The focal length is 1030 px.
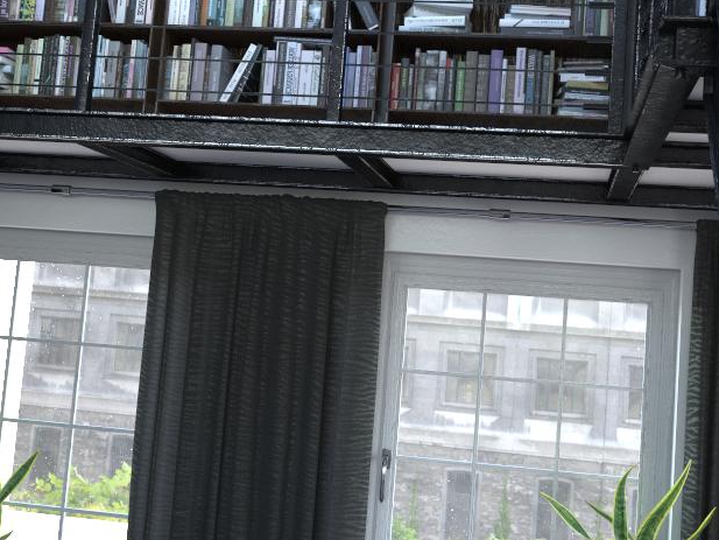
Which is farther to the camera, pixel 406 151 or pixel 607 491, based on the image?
pixel 607 491

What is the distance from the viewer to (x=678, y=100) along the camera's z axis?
2.12 m

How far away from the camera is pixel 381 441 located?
4143mm

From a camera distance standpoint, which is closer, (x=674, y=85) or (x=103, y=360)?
(x=674, y=85)

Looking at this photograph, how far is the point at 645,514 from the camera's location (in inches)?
155

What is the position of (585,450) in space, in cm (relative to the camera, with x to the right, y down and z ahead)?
(87, 70, 401)

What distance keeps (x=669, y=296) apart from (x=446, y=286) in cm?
86

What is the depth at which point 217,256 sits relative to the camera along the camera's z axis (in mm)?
4087

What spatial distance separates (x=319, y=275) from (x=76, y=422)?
50.4 inches

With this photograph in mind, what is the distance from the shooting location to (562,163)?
9.94ft

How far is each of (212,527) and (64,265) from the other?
1309 mm

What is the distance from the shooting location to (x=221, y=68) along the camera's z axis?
396 cm

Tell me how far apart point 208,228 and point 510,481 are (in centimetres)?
154

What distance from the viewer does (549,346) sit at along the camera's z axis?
406cm

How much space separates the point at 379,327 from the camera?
3.99 metres

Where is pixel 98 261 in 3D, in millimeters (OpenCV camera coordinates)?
(-1102, -36, 4403)

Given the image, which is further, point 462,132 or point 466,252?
point 466,252

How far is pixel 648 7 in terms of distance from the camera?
2.93 meters

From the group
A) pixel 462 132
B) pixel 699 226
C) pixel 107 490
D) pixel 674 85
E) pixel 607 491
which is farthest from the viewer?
pixel 107 490

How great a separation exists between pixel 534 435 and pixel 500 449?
143 mm

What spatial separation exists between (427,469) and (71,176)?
189cm

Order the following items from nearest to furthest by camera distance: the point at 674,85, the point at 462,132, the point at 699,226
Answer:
1. the point at 674,85
2. the point at 462,132
3. the point at 699,226

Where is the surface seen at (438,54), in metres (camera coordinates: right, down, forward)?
(0.29, -0.80, 3.79)
